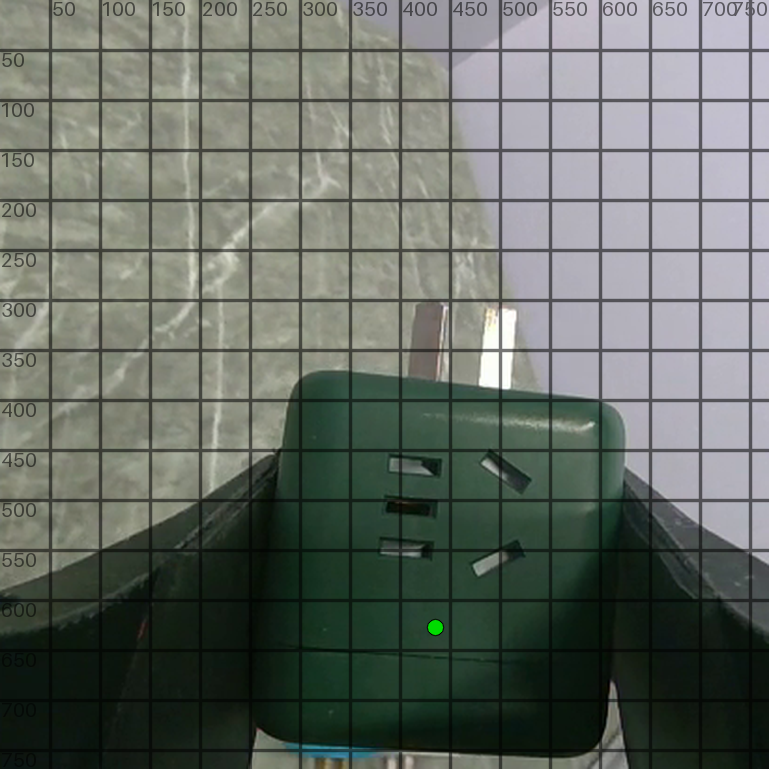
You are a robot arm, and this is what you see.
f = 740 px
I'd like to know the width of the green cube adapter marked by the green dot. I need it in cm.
5.3
